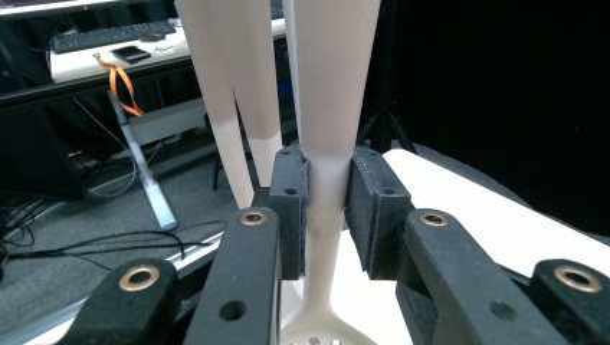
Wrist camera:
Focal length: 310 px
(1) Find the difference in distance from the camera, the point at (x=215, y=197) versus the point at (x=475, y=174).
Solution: about 24 centimetres
